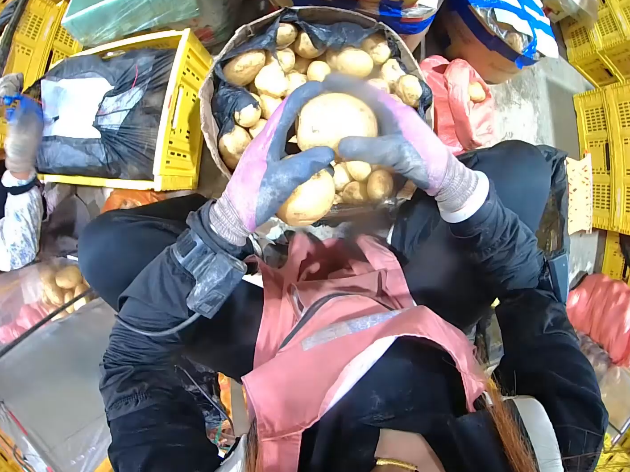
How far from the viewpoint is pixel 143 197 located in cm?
63.3

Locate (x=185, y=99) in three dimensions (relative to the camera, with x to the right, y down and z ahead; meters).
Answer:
(-0.325, -0.342, 0.571)

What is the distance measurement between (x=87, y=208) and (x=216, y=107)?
67.0 cm

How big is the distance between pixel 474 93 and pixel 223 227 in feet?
2.513

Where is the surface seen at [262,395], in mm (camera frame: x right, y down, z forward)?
(-52, 167, 245)

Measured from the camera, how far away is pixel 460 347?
236mm

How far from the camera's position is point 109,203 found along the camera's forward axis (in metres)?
0.631

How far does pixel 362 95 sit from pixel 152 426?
1.274 ft

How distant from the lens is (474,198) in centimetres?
25.7

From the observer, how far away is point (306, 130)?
25.6 centimetres

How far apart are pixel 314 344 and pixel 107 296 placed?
27.8 cm

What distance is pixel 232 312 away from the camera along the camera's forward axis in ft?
1.266

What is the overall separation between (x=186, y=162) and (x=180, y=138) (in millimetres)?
71

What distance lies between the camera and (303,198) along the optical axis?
0.279 m

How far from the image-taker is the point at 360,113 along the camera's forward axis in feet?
0.833

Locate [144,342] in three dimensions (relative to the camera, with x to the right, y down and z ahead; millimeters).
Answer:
(-189, 123, 248)

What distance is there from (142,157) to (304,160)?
50.4cm

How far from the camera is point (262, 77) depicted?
48.7 centimetres
